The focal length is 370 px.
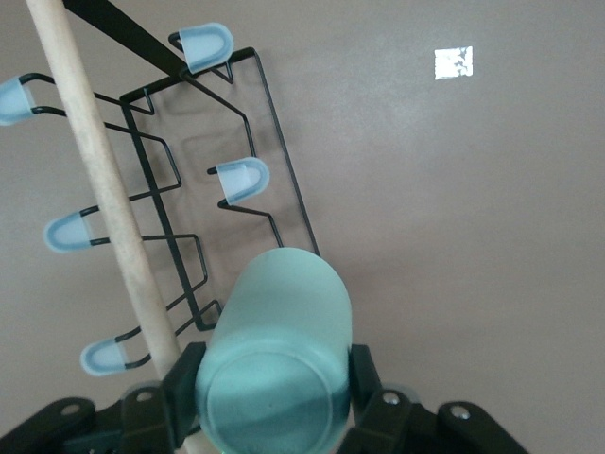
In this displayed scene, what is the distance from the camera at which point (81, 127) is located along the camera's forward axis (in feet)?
0.533

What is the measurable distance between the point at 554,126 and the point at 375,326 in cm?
22.9

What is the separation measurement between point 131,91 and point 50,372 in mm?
301

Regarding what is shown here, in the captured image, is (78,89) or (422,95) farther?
(422,95)

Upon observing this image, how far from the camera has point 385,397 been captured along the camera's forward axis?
11.2cm

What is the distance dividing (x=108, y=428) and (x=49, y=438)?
0.015 meters

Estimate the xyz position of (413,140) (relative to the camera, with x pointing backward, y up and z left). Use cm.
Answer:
(-31.4, 7.6, -9.4)

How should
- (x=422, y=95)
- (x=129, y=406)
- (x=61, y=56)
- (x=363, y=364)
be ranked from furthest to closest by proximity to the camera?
1. (x=422, y=95)
2. (x=61, y=56)
3. (x=363, y=364)
4. (x=129, y=406)

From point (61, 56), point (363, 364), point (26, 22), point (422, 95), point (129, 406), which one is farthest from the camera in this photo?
point (26, 22)

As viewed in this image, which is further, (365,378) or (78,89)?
(78,89)

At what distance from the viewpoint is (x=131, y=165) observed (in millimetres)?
344

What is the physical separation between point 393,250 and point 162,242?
8.59 inches

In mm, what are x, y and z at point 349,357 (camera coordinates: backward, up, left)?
(-143, -51, -17)

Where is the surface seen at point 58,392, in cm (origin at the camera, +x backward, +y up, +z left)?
(-38.3, -17.3, 26.1)

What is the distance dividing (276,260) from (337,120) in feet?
0.573

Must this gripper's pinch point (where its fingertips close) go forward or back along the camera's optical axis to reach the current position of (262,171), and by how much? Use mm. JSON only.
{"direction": "forward", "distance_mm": 21}

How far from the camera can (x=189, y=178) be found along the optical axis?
0.339 metres

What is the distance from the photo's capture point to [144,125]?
33.7 centimetres

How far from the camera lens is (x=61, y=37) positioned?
0.159 m

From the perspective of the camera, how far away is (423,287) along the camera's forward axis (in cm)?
32.9

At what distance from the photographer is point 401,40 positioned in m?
0.305

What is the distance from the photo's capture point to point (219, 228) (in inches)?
13.47

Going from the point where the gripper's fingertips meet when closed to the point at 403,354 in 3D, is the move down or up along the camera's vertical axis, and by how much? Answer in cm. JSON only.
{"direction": "down", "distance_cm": 5.7}

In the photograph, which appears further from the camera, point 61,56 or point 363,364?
point 61,56

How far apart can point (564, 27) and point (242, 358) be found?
1.151 ft

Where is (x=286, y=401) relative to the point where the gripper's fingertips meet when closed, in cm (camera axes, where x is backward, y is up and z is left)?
(4.0, 0.1, -0.5)

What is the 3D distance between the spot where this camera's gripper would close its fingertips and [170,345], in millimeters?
56
